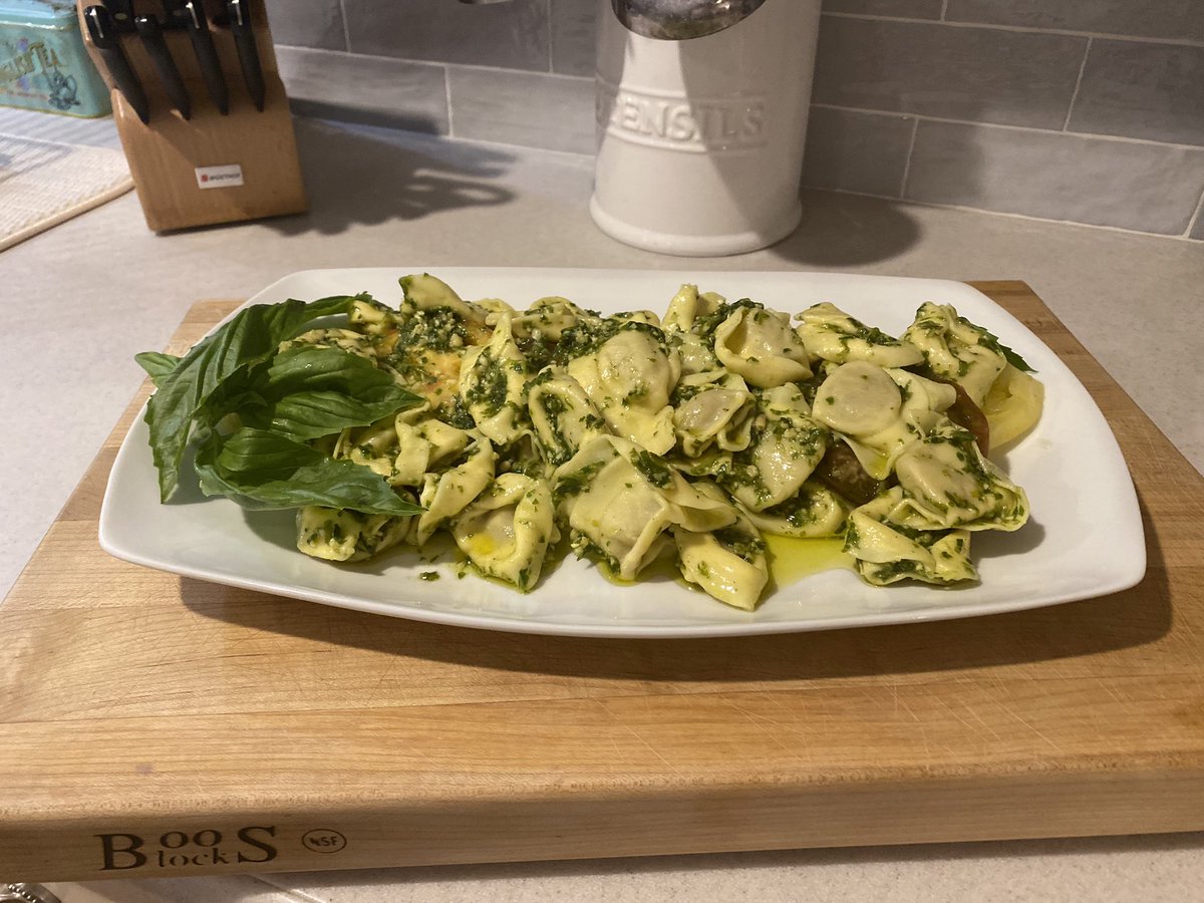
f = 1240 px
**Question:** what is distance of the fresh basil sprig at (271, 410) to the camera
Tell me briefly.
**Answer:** It's 461 millimeters away.

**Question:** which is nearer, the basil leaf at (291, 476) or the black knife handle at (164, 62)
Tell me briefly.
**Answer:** The basil leaf.

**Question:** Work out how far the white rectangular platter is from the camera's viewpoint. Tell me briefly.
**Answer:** It's about 426 millimeters away.

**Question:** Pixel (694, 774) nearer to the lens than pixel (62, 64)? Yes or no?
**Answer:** yes

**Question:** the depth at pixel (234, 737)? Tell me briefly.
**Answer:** Somewhere near 402 millimeters.

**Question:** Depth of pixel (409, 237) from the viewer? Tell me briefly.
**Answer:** 760 millimeters or so.

